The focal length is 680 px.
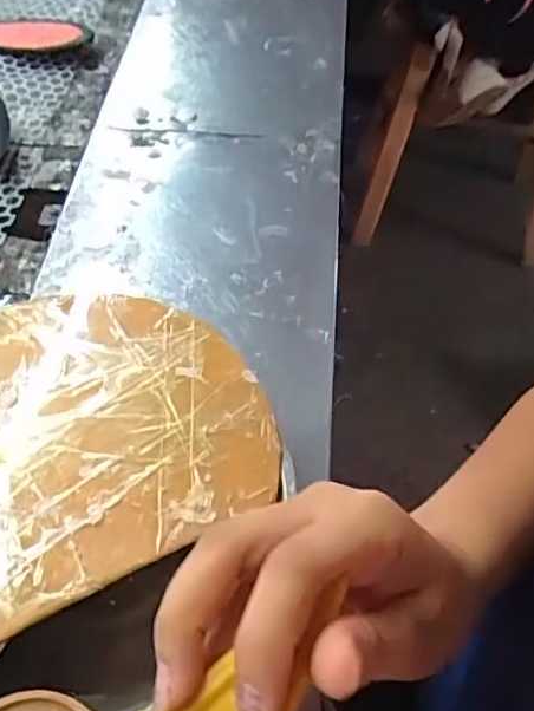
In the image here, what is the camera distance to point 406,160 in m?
1.511

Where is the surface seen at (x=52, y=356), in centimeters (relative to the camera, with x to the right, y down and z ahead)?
(-13.0, 0.0, 40.6)

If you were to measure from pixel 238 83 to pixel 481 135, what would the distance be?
102.4 cm

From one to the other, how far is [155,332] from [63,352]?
0.057 m

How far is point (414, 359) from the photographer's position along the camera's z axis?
1416mm

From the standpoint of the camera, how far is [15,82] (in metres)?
0.734

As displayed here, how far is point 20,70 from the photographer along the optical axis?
0.750 m

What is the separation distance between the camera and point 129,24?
0.836 m

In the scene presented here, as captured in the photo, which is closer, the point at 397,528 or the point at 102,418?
the point at 397,528

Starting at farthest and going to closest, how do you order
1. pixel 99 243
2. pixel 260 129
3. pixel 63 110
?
pixel 63 110 > pixel 260 129 > pixel 99 243

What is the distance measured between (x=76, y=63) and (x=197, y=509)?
0.609 m

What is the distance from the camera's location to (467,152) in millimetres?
1593

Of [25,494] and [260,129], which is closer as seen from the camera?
[25,494]

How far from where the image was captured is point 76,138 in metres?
0.690

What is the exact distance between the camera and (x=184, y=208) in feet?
1.933

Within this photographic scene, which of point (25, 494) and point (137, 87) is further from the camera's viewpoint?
point (137, 87)

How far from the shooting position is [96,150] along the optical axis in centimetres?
63.1

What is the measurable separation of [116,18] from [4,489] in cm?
69.9

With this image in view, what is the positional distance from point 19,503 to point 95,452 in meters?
0.047

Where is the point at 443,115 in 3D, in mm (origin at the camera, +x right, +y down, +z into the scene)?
(352, -483, 1413)

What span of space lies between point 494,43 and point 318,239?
904 mm

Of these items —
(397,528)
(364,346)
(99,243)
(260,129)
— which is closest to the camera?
(397,528)

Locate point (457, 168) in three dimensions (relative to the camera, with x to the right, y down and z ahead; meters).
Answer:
(0.432, -0.427, 1.604)
